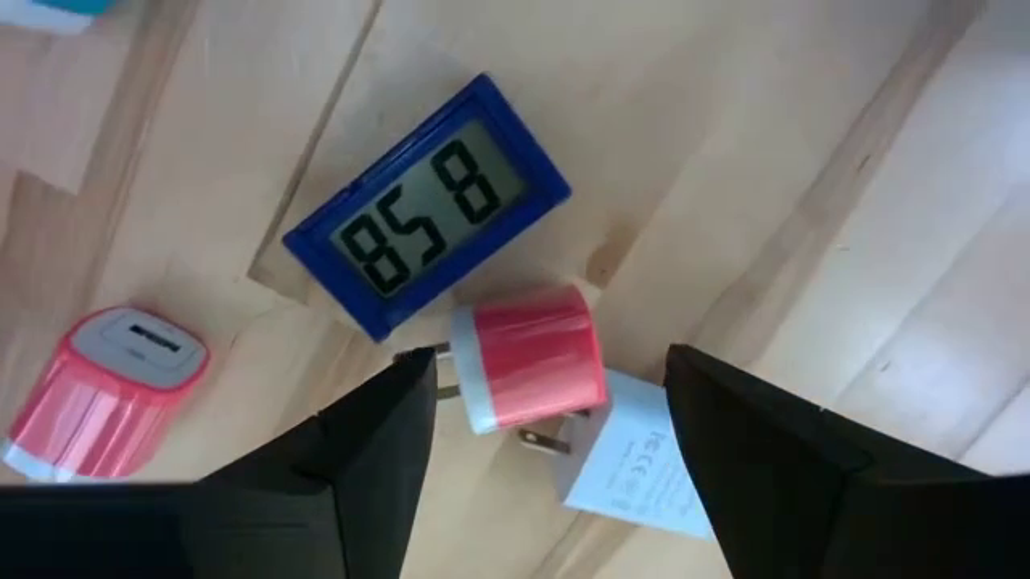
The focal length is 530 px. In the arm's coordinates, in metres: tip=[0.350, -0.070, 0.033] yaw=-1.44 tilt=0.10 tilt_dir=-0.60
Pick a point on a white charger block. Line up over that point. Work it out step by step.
White charger block: pixel (623, 480)
Going straight down, the gripper lands at: (550, 339)
Offset right in the image: about 0.023 m
Offset up in the image: about -0.048 m
Image right, in the arm's axes = (cos(yaw), sin(yaw)) = (cos(-1.44), sin(-1.44)) = (0.130, -0.991)
Image up, in the arm's axes = (-sin(yaw), cos(yaw)) = (0.991, 0.130)
Move = offset right * image right + offset up * image up = 0.023 * (0.130, -0.991) + (-0.048) * (0.991, 0.130) = (-0.045, -0.029) m
Target = tip + move = (0.350, -0.070) + (-0.045, -0.029) = (0.305, -0.099) m
Distance to move = sqrt((-0.045)^2 + (-0.029)^2) = 0.054 m
Lined up before the move (within 0.02 m)? 0.054 >= 0.02, so no
